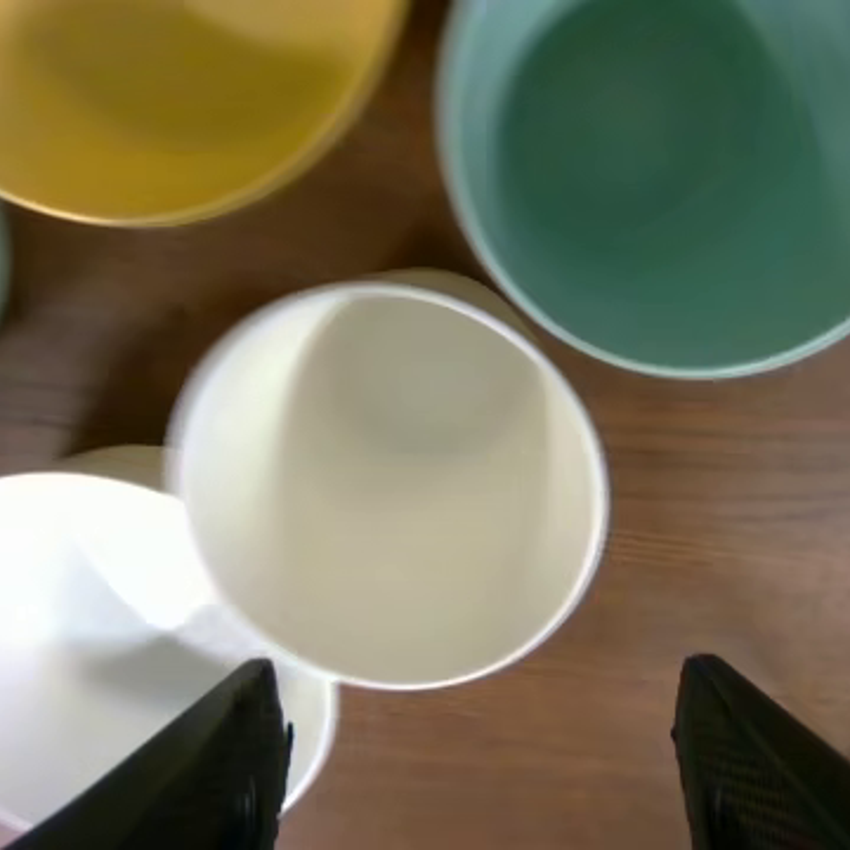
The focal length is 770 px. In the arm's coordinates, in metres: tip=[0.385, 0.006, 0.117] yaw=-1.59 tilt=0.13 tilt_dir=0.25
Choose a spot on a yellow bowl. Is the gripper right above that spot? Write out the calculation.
Yellow bowl: at (126, 109)
Going straight down, the gripper lands at: (502, 413)
Gap right in the image: about -0.094 m
Gap up in the image: about 0.075 m
Image right, in the arm's axes = (cos(yaw), sin(yaw)) = (cos(-1.59), sin(-1.59)) = (-0.019, -1.000)
Image up, in the arm's axes = (-sin(yaw), cos(yaw)) = (1.000, -0.019)
Move = gap right * image right + gap up * image up = -0.094 * (-0.019, -1.000) + 0.075 * (1.000, -0.019) = (0.077, 0.093) m
Goal = tip + move = (0.385, 0.006) + (0.077, 0.093) = (0.462, 0.099) m
Distance to move = sqrt(0.077^2 + 0.093^2) = 0.121 m
Lined up (within 0.02 m)? 0.121 >= 0.02, so no
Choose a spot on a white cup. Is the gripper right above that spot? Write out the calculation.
White cup: at (388, 468)
Going straight down, the gripper lands at: (502, 413)
Gap right in the image: about -0.032 m
Gap up in the image: about -0.018 m
Image right, in the arm's axes = (cos(yaw), sin(yaw)) = (cos(-1.59), sin(-1.59)) = (-0.019, -1.000)
Image up, in the arm's axes = (-sin(yaw), cos(yaw)) = (1.000, -0.019)
Move = gap right * image right + gap up * image up = -0.032 * (-0.019, -1.000) + (-0.018) * (1.000, -0.019) = (-0.017, 0.032) m
Goal = tip + move = (0.385, 0.006) + (-0.017, 0.032) = (0.368, 0.038) m
Distance to move = sqrt((-0.017)^2 + 0.032^2) = 0.036 m
Lined up (within 0.02 m)? 0.036 >= 0.02, so no
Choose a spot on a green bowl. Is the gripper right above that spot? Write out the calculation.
Green bowl: at (709, 149)
Going straight down, the gripper lands at: (502, 413)
Gap right in the image: about 0.048 m
Gap up in the image: about 0.068 m
Image right, in the arm's axes = (cos(yaw), sin(yaw)) = (cos(-1.59), sin(-1.59)) = (-0.019, -1.000)
Image up, in the arm's axes = (-sin(yaw), cos(yaw)) = (1.000, -0.019)
Move = gap right * image right + gap up * image up = 0.048 * (-0.019, -1.000) + 0.068 * (1.000, -0.019) = (0.067, -0.049) m
Goal = tip + move = (0.385, 0.006) + (0.067, -0.049) = (0.452, -0.043) m
Distance to move = sqrt(0.067^2 + (-0.049)^2) = 0.083 m
Lined up (within 0.02 m)? 0.083 >= 0.02, so no
